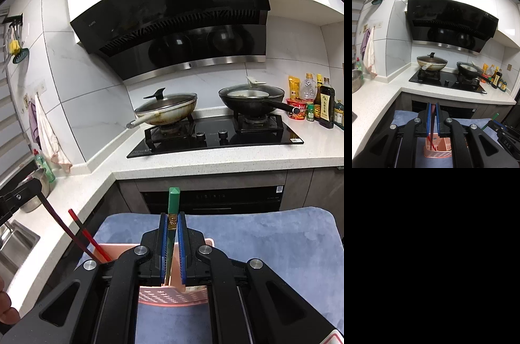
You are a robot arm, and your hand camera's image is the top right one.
- range to the surface at [409, 46]: 900 millimetres.
- the blue mat near [402, 116]/the stove near [447, 81] closer to camera: The blue mat.
- depth at the surface at [461, 44]: 855 millimetres.
- viewer distance to the surface at [409, 80]: 662 millimetres.
- farther target (the surface at [450, 83], the surface at [373, 105]): The surface at [450, 83].
- the surface at [463, 74] z distance from camera: 800 millimetres.
- the surface at [444, 58] distance to camera: 1035 millimetres.
